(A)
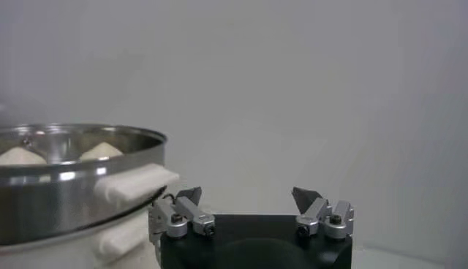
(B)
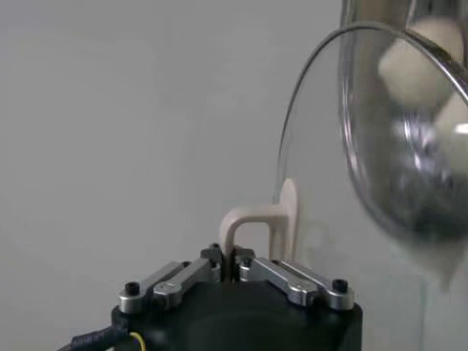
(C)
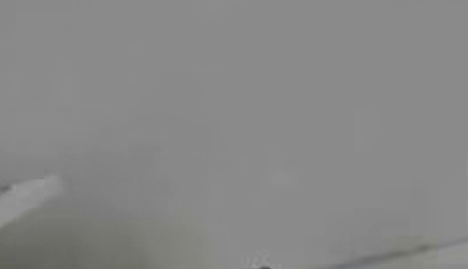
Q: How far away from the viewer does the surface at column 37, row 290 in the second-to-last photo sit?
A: Roughly 620 millimeters.
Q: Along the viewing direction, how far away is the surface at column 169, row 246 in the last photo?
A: Estimated at 770 millimeters.
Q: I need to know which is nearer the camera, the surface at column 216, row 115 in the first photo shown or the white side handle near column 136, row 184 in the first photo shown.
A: The closer one is the white side handle near column 136, row 184 in the first photo shown.
